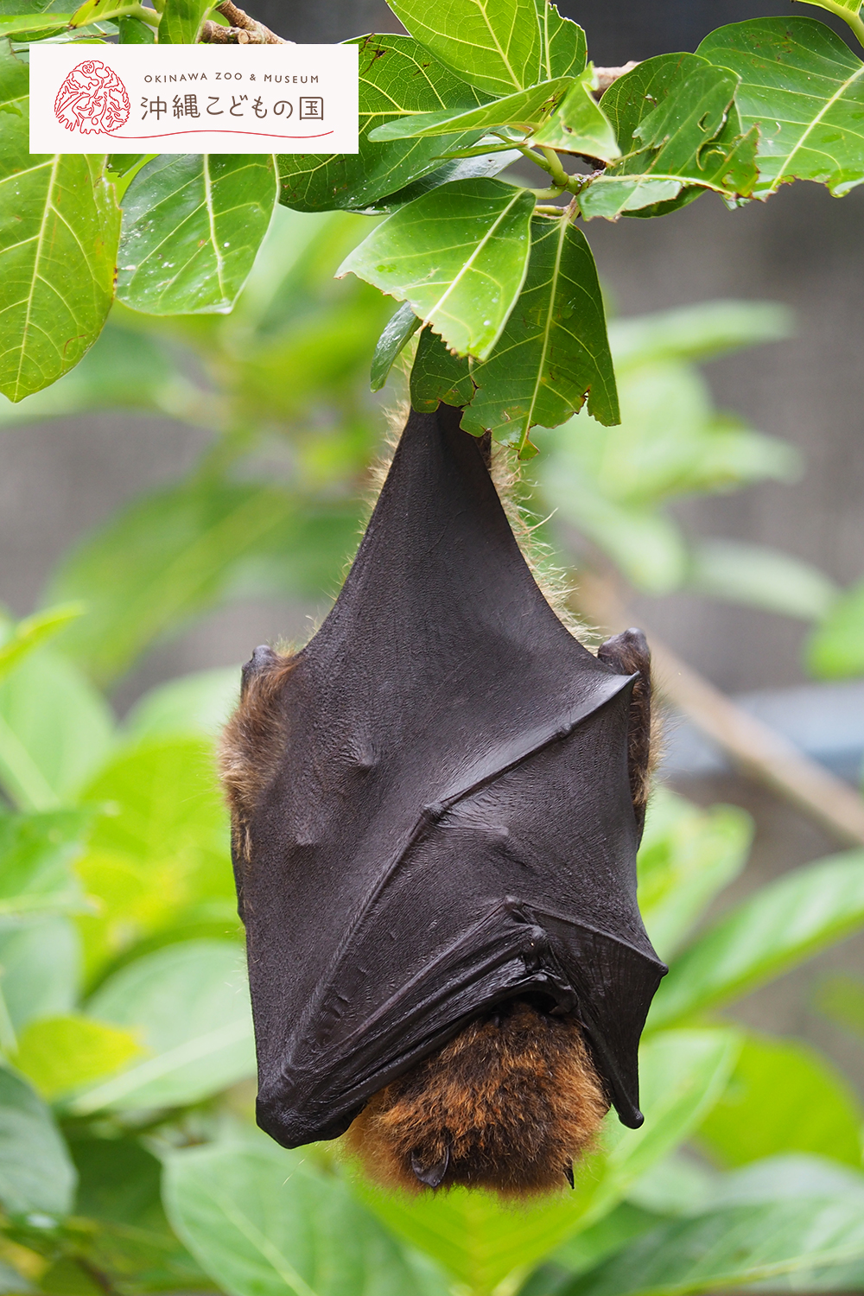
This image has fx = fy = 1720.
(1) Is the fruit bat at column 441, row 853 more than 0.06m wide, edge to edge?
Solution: Yes
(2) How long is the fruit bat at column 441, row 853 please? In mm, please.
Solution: Looks like 240mm.
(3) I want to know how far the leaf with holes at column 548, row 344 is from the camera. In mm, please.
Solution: The leaf with holes at column 548, row 344 sits about 465mm away.
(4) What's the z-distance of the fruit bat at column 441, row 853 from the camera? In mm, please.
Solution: 530mm from the camera.
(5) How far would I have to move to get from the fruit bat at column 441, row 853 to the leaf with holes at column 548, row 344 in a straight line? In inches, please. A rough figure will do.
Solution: Looks like 6in.
